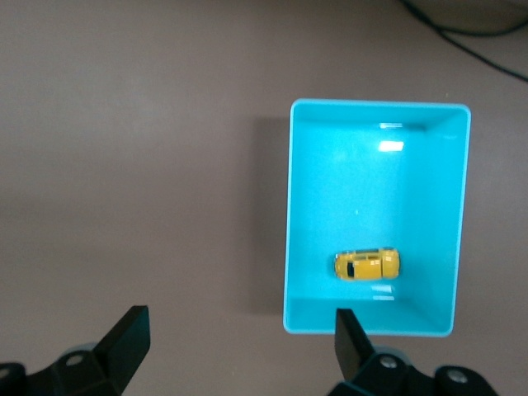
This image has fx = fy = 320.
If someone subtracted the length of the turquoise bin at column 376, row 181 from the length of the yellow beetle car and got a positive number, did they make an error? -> yes
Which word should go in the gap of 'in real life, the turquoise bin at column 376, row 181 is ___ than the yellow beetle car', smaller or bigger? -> bigger
